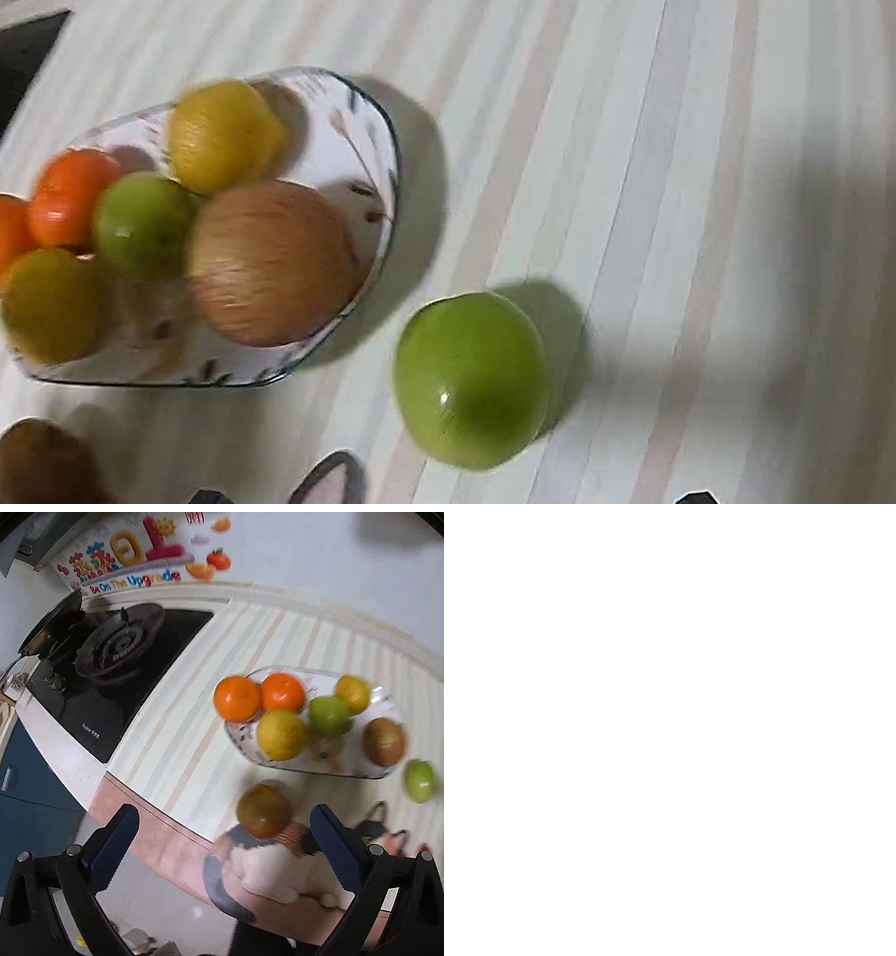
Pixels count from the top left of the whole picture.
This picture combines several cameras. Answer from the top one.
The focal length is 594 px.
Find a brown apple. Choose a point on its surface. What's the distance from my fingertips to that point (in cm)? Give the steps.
Where the fingertips would meet: pixel (456, 501), depth ≈ 12.9 cm
Brown apple: pixel (272, 264), depth ≈ 20.4 cm
Forward = object depth − fingertip depth = 20.4 − 12.9 = 7.5 cm
Right of the fingertips ≈ -6.5 cm
Down from the fingertips ≈ -6.3 cm
Straight-line distance = √(forward² + right² + down²) = √(7.5² + (-6.5)² + (-6.3)²) = 11.8 cm
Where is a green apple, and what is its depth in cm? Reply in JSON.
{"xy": [142, 225], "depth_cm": 24.5}
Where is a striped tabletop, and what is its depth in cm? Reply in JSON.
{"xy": [792, 223], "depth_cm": 21.9}
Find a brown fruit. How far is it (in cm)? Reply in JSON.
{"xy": [45, 475], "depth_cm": 25.3}
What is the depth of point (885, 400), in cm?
19.4
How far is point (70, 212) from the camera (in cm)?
26.7
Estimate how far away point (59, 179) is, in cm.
26.6
